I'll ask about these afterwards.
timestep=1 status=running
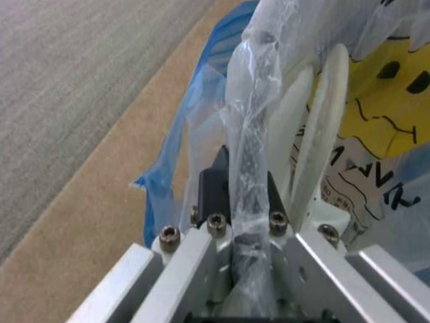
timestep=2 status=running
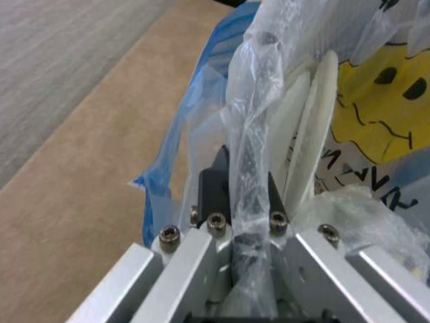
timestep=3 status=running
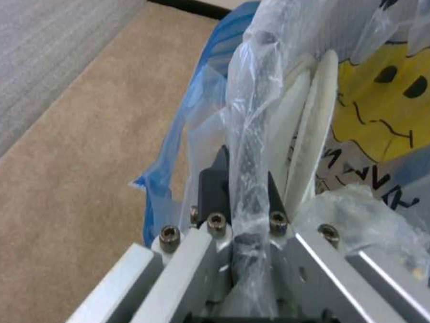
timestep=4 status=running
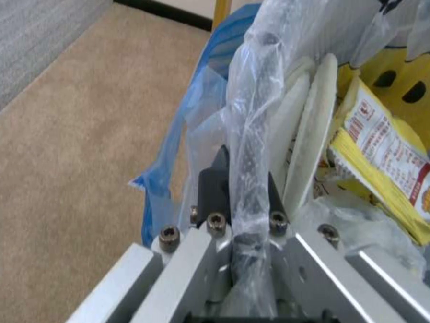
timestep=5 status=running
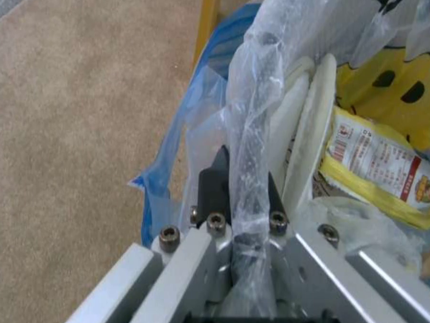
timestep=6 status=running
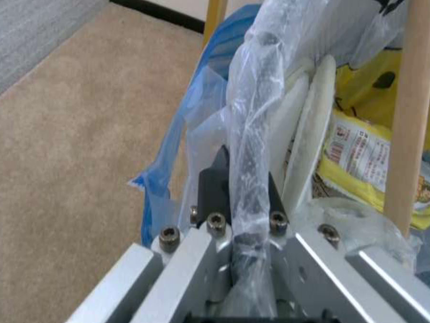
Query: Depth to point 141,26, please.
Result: approximately 42.0 in
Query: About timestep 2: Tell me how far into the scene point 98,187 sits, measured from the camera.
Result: approximately 20.9 in
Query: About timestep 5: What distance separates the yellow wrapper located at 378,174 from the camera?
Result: approximately 7.1 in
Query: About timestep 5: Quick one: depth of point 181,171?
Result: approximately 19.8 in
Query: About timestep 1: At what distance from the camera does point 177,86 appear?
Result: approximately 28.6 in
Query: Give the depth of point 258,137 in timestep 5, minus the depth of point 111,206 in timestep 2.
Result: -16.0 in
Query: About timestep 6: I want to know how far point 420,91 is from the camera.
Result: approximately 4.7 in
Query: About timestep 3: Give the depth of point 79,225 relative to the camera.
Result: approximately 19.5 in
